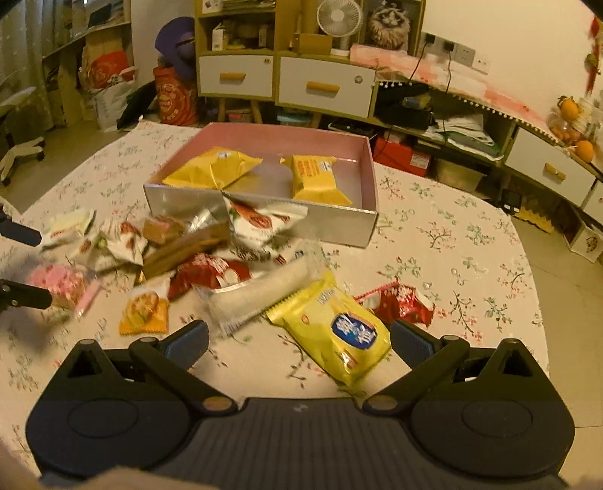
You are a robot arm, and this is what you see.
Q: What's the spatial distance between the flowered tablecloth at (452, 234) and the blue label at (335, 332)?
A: 231 millimetres
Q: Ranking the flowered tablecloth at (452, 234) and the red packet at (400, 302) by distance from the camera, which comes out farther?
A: The flowered tablecloth
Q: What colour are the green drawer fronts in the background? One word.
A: White
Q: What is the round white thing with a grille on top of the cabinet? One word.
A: Fan
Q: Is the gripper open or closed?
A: It is open
